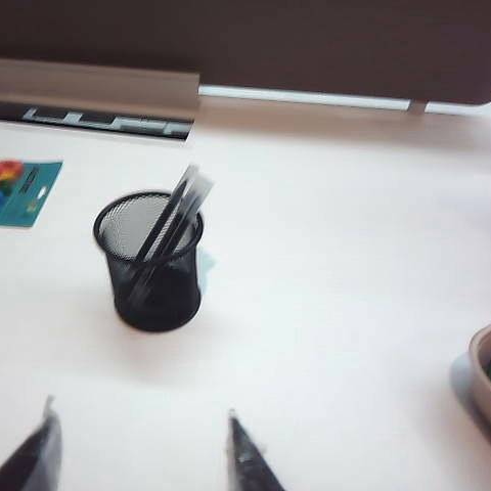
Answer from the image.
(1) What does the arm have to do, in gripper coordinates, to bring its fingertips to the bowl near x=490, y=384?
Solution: Right 21.9 centimeters / down 17.2 centimeters / forward 16.9 centimeters.
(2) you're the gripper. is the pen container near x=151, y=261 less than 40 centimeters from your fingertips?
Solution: Yes.
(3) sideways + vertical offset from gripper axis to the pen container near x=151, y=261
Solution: Left 2.1 centimeters / down 11.2 centimeters.
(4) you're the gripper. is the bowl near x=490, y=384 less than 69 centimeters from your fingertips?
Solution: Yes.
